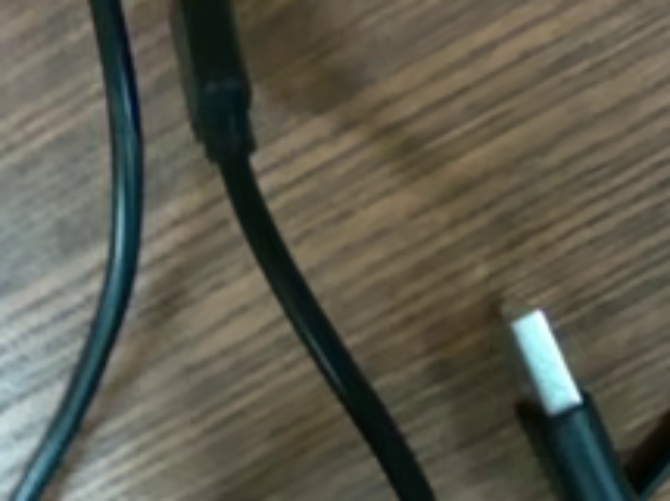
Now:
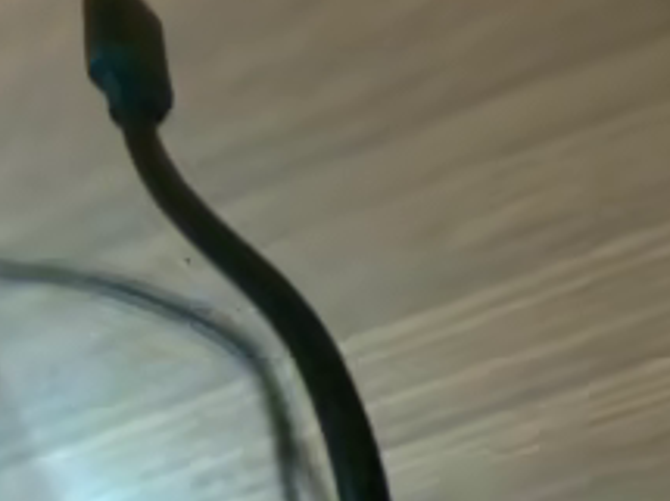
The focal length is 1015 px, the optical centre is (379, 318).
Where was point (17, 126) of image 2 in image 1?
out of view
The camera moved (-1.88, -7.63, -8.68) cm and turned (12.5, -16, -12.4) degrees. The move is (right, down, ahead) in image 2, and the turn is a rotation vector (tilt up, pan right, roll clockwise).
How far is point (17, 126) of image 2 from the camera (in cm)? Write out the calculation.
Match in image 1: out of view, so can't triangulate
Depth by eye ≈ 26.7 cm
